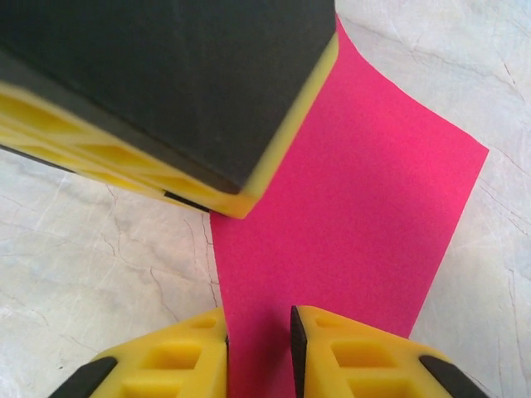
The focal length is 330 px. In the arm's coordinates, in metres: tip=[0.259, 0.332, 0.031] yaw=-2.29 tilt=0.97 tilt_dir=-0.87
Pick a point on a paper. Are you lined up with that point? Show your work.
Paper: at (345, 236)
Going straight down, the gripper lands at: (263, 324)
Error right in the picture ≈ 0.036 m
Error up in the picture ≈ 0.036 m
Picture right, in the arm's axes = (cos(yaw), sin(yaw)) = (cos(-2.29), sin(-2.29)) = (-0.659, -0.752)
Picture up, in the arm's axes = (-sin(yaw), cos(yaw)) = (0.752, -0.659)
Move = error right × picture right + error up × picture up = 0.036 × (-0.659, -0.752) + 0.036 × (0.752, -0.659) = (0.003, -0.051) m
New position = tip + move = (0.259, 0.332) + (0.003, -0.051) = (0.262, 0.281) m
Length of the move = √(0.003² + (-0.051)²) = 0.051 m
Lined up (within 0.02 m)? 0.051 ≥ 0.02, so no
